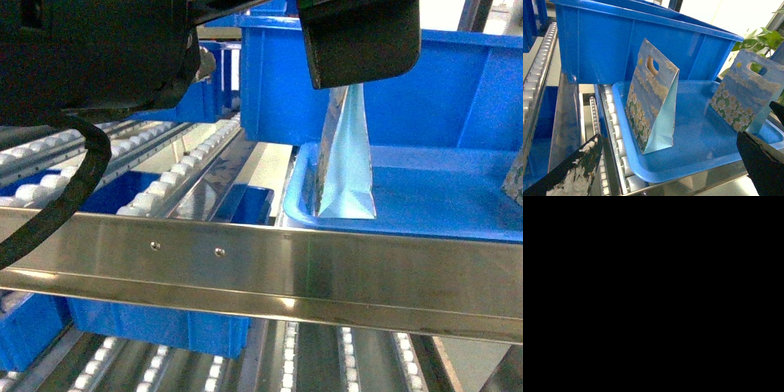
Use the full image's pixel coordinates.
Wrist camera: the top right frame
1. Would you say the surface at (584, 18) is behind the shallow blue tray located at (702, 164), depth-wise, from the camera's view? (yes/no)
Yes
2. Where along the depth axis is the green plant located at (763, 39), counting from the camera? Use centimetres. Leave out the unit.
106.8
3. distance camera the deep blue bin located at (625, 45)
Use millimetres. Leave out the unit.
355
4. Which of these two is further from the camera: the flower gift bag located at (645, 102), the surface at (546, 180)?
flower gift bag located at (645, 102)
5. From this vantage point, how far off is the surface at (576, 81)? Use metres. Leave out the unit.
0.364
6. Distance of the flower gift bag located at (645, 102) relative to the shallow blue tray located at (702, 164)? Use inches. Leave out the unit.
5.0
